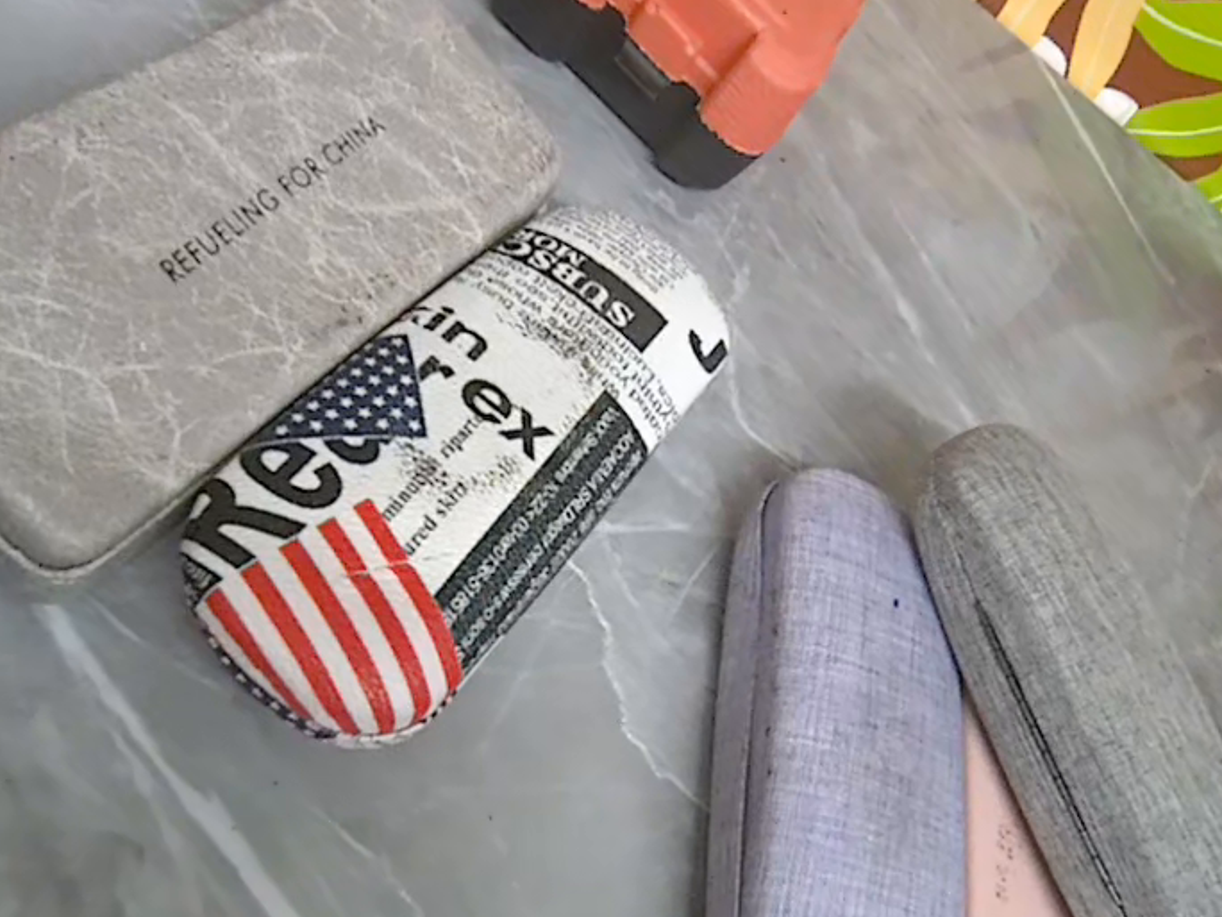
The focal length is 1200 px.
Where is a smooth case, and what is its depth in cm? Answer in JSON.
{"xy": [835, 724], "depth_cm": 28.0}
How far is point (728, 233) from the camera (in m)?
0.381
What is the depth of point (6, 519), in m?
0.203
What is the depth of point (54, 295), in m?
0.213
